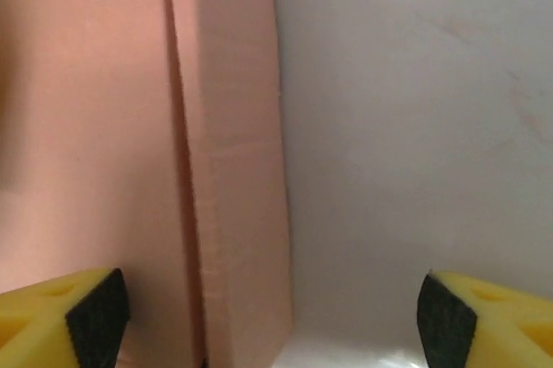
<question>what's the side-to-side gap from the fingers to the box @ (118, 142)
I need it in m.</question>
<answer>Seen from the wrist camera, the box is offset from the fingertips by 0.033 m left.</answer>
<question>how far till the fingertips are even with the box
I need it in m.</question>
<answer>Measured along the approach axis, the fingertips are short of the box by 0.012 m.</answer>
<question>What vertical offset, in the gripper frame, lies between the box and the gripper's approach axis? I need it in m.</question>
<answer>The tool-frame vertical offset from the gripper line to the box comes out to 0.029 m up.</answer>
